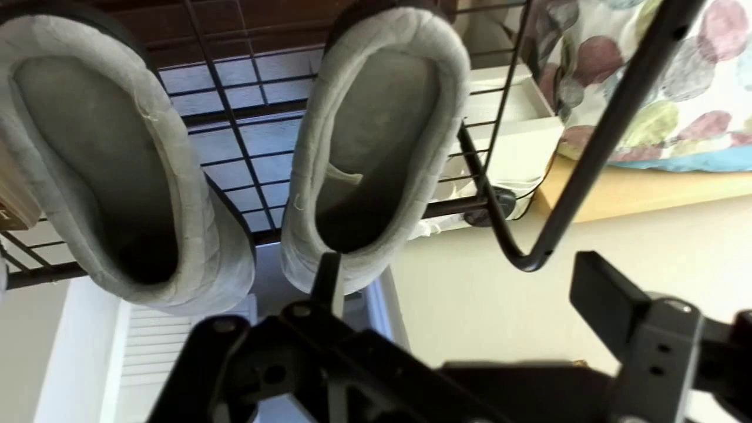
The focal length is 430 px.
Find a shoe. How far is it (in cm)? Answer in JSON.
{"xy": [150, 225], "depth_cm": 29.0}
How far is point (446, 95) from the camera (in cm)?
23.1
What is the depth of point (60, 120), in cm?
22.2
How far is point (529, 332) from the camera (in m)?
1.045
